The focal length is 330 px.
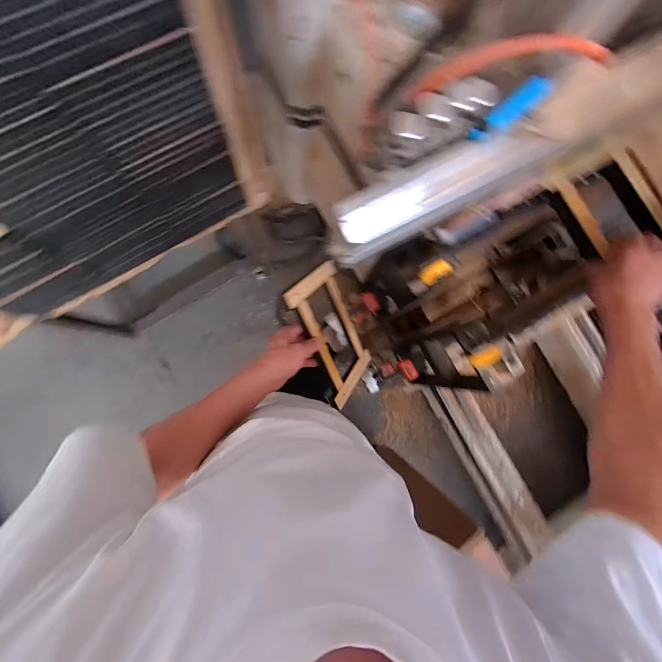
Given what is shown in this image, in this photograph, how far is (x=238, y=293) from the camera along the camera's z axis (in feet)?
4.85

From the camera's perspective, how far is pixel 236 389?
0.46 m

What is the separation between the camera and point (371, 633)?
0.15m

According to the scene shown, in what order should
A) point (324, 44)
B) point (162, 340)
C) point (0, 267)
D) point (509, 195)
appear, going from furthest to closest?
point (162, 340) > point (324, 44) > point (0, 267) > point (509, 195)

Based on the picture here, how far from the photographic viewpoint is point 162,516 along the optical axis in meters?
0.21

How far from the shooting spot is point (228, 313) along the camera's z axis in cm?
148.5

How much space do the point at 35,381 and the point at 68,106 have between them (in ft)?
5.03

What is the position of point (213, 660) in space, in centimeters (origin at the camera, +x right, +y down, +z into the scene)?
(-5.1, 14.1, 14.2)

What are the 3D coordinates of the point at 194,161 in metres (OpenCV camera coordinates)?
(-0.235, -0.293, 0.572)

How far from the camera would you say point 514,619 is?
0.715 ft

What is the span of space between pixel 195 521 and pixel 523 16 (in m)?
0.45

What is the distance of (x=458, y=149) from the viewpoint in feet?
0.86

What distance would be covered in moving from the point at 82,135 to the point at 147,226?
255mm

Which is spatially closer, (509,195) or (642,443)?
(642,443)

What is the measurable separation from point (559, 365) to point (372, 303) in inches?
42.06

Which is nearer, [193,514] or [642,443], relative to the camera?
[193,514]

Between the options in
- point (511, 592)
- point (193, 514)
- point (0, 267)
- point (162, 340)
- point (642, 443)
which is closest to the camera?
point (193, 514)

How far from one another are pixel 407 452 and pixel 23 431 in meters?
1.68

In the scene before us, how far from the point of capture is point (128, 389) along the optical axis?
137.1 cm

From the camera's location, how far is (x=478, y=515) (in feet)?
4.61

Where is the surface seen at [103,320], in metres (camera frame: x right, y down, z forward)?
(-0.893, -0.042, 1.304)

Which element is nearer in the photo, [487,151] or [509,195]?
[487,151]

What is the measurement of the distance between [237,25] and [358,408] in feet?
4.49
